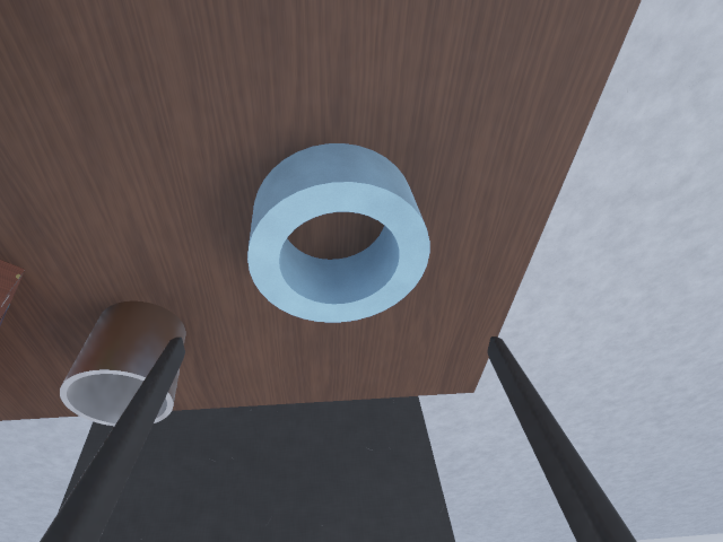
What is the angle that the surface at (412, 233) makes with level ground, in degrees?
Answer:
0
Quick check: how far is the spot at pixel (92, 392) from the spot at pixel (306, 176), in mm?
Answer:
251
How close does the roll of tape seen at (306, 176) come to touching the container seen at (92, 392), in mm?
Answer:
103
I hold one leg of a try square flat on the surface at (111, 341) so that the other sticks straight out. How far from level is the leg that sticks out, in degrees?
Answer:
3
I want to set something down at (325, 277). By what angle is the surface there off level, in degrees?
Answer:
90
